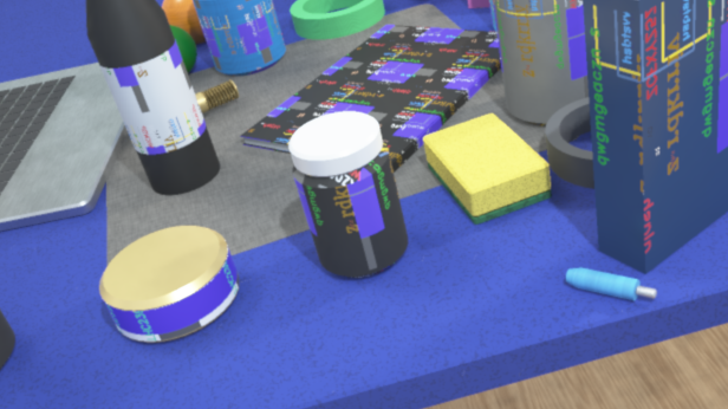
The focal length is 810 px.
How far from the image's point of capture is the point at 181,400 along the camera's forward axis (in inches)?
18.62

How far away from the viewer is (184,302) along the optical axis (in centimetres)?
50.3

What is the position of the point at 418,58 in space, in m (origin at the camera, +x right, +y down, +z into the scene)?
(0.053, -0.139, 0.776)

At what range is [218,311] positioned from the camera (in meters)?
0.522

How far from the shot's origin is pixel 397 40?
822mm

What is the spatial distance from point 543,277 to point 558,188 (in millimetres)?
96

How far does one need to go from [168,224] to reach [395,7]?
42.2 cm

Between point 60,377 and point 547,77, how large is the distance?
397mm

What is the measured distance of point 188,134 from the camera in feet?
2.144

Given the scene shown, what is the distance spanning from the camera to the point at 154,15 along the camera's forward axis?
0.610 metres

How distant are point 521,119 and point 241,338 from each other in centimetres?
29.0

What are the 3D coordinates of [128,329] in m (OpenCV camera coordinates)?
(-0.148, 0.078, 0.517)

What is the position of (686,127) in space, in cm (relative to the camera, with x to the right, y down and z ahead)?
(17.8, -4.3, 44.5)

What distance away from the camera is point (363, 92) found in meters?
0.739

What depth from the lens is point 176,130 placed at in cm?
64.6

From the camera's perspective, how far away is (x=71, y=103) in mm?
858
